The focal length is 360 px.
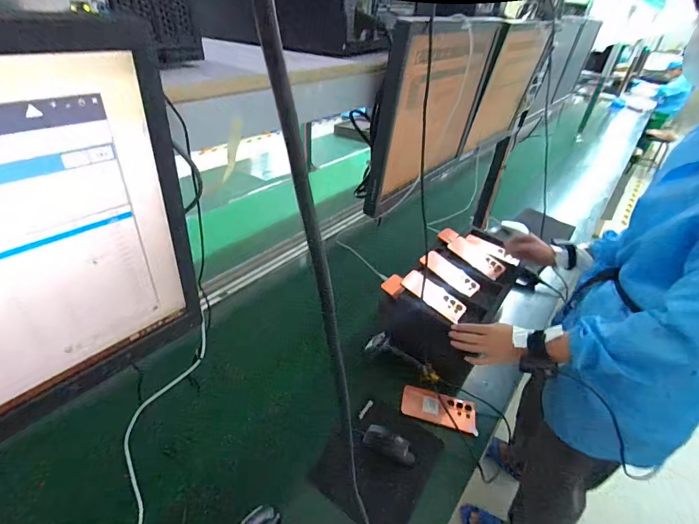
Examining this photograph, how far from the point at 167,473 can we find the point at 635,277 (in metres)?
0.890

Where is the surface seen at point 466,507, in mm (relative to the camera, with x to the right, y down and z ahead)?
(416, 873, 1281)

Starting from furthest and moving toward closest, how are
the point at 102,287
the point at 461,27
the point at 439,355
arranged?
the point at 439,355 → the point at 461,27 → the point at 102,287

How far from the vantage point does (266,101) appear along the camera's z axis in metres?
0.434

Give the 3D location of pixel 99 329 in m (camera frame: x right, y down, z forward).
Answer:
(-0.239, 0.065, 0.346)

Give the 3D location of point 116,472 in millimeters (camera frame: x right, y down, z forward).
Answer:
(-305, 275, 472)

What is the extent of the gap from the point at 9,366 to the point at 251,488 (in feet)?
1.483

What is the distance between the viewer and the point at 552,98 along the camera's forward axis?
1.387 m

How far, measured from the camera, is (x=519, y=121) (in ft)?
3.719

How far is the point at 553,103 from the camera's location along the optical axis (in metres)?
1.455

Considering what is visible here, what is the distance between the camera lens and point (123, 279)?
33.9cm

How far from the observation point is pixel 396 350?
2.946 feet

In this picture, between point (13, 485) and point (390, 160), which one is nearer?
point (13, 485)

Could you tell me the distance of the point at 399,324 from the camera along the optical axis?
930 mm

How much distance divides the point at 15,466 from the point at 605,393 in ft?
3.120

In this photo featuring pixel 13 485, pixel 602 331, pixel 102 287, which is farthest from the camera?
pixel 602 331

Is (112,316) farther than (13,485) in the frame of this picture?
No

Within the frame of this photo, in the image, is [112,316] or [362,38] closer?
[112,316]

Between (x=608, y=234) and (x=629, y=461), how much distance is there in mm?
512

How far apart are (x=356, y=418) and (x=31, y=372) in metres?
0.616

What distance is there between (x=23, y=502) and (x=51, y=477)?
3.2 centimetres

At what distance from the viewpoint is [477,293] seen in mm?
953

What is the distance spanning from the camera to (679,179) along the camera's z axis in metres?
0.643
